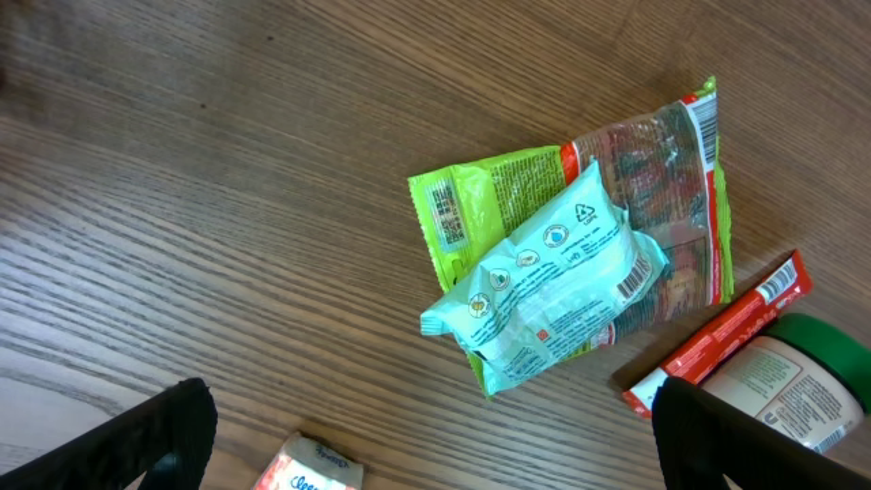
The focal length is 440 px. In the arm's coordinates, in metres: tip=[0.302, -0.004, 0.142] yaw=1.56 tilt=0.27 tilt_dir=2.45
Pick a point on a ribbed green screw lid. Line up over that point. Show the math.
Ribbed green screw lid: pixel (806, 332)
Going straight down, the gripper lands at: (387, 237)
Offset right in the picture ≈ 0.261 m
Offset up in the picture ≈ -0.062 m
Picture right, in the arm's axes = (cos(yaw), sin(yaw)) = (cos(1.56), sin(1.56)) = (0.011, 1.000)
Picture up, in the arm's axes = (-sin(yaw), cos(yaw)) = (-1.000, 0.011)
Move = offset right * picture right + offset up * picture up = 0.261 * (0.011, 1.000) + (-0.062) * (-1.000, 0.011) = (0.065, 0.260) m
New position = tip + move = (0.302, -0.004) + (0.065, 0.260) = (0.367, 0.256) m
Length of the move = sqrt(0.065^2 + 0.260^2) = 0.268 m
Lined up before the move (within 0.02 m)? 0.268 >= 0.02, so no
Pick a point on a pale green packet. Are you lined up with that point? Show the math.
Pale green packet: pixel (564, 274)
Going straight down, the gripper lands at: (387, 237)
Offset right in the picture ≈ 0.087 m
Offset up in the picture ≈ -0.013 m
Picture right, in the arm's axes = (cos(yaw), sin(yaw)) = (cos(1.56), sin(1.56)) = (0.011, 1.000)
Picture up, in the arm's axes = (-sin(yaw), cos(yaw)) = (-1.000, 0.011)
Move = offset right * picture right + offset up * picture up = 0.087 * (0.011, 1.000) + (-0.013) * (-1.000, 0.011) = (0.014, 0.087) m
New position = tip + move = (0.302, -0.004) + (0.014, 0.087) = (0.316, 0.083) m
Length of the move = sqrt(0.014^2 + 0.087^2) = 0.088 m
Lined up (within 0.02 m)? 0.088 >= 0.02, so no
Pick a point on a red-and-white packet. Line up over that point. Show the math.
Red-and-white packet: pixel (730, 331)
Going straight down, the gripper lands at: (387, 237)
Offset right in the picture ≈ 0.225 m
Offset up in the picture ≈ -0.069 m
Picture right, in the arm's axes = (cos(yaw), sin(yaw)) = (cos(1.56), sin(1.56)) = (0.011, 1.000)
Picture up, in the arm's axes = (-sin(yaw), cos(yaw)) = (-1.000, 0.011)
Move = offset right * picture right + offset up * picture up = 0.225 * (0.011, 1.000) + (-0.069) * (-1.000, 0.011) = (0.071, 0.224) m
New position = tip + move = (0.302, -0.004) + (0.071, 0.224) = (0.373, 0.220) m
Length of the move = sqrt(0.071^2 + 0.224^2) = 0.235 m
Lined up before the move (within 0.02 m)? 0.235 >= 0.02, so no
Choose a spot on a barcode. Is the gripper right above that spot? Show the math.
Barcode: pixel (784, 276)
Going straight down, the gripper lands at: (387, 237)
Offset right in the picture ≈ 0.263 m
Offset up in the picture ≈ -0.033 m
Picture right, in the arm's axes = (cos(yaw), sin(yaw)) = (cos(1.56), sin(1.56)) = (0.011, 1.000)
Picture up, in the arm's axes = (-sin(yaw), cos(yaw)) = (-1.000, 0.011)
Move = offset right * picture right + offset up * picture up = 0.263 * (0.011, 1.000) + (-0.033) * (-1.000, 0.011) = (0.036, 0.263) m
New position = tip + move = (0.302, -0.004) + (0.036, 0.263) = (0.338, 0.259) m
Length of the move = sqrt(0.036^2 + 0.263^2) = 0.265 m
Lined up (within 0.02 m)? 0.265 >= 0.02, so no
